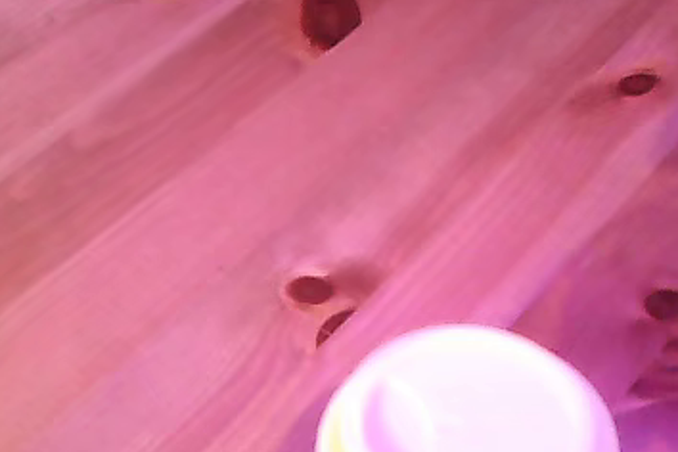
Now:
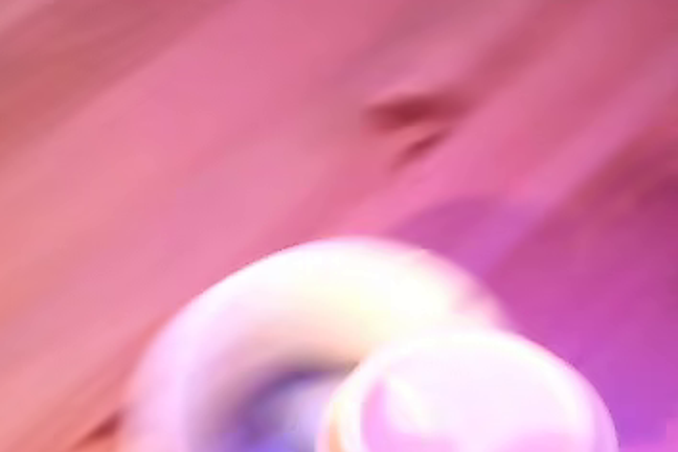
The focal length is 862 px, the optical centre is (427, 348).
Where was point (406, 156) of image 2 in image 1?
[321, 332]
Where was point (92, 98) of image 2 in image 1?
[11, 301]
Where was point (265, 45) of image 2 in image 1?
[180, 234]
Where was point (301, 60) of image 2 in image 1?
[216, 246]
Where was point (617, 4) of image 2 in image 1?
[517, 169]
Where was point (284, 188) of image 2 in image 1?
[201, 375]
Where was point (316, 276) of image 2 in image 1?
out of view
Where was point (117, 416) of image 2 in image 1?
out of view
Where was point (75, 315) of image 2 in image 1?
out of view
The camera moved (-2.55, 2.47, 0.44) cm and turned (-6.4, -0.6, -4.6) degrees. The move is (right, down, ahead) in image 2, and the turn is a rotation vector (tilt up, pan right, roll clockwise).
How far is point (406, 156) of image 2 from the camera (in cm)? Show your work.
Same point in image 1: (321, 332)
Lens distortion: small
With the camera's turn undone = (321, 332) rotated by (6.4, 0.6, 4.6) degrees = (335, 227)
Disparity in x = 335 - 406 = -71 px
Pixels from centre = 335 - 427 = -92 px
Depth = (focal length * move right - pixels from centre * move ahead) / disparity = (862 * (-2.55) - (-92) * 0.44) / (-71) = (-2198.1 - (-40.48)) / (-71) = -2157.62 / (-71) = 30.4 cm
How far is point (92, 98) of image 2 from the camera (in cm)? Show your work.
Same point in image 1: (11, 301)
Lens distortion: small
With the camera's turn undone = (11, 301) rotated by (6.4, 0.6, 4.6) degrees = (25, 171)
Disparity in y = 171 - 98 = 73 px
Pixels from centre = 171 - 348 = -177 px
Depth = (focal length * move down - pixels from centre * move ahead) / disparity = (862 * 2.47 - (-177) * 0.44) / 73 = (2129.14 - (-77.88)) / 73 = 2207.02 / 73 = 30.2 cm
